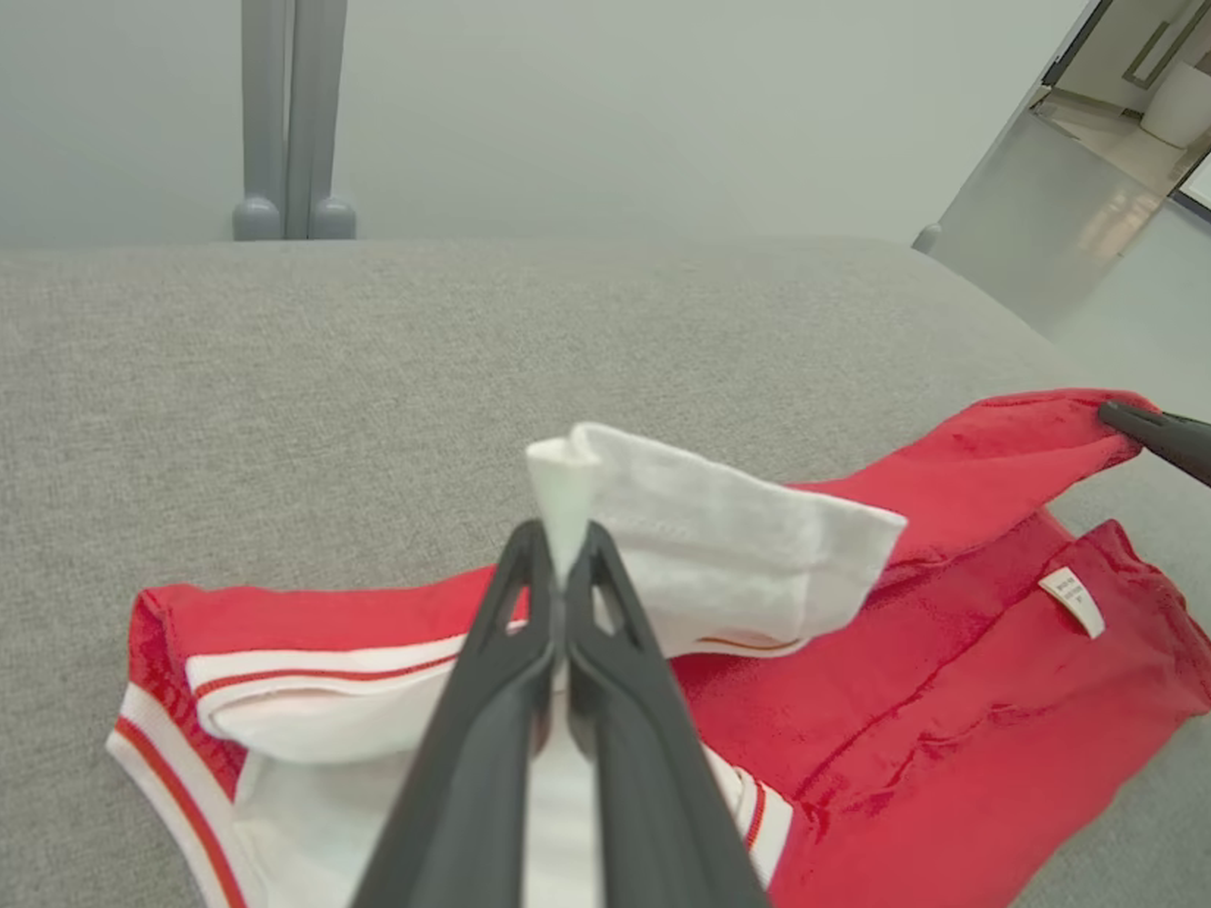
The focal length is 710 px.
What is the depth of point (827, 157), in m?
0.91
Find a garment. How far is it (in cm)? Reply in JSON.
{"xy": [925, 742], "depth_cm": 24.4}
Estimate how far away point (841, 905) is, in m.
0.20
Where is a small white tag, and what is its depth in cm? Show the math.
Position in the image: (1062, 584)
Endpoints: (1051, 572), (1104, 629)
Size in pixels = sqrt((1104 - 1051)^2 + (629 - 572)^2) = 78 px
Actual size: about 3.3 cm
Distance = focal length * actual size / size in pixels = 710 * 3.3 / 78 = 30.0 cm
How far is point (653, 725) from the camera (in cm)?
7.2
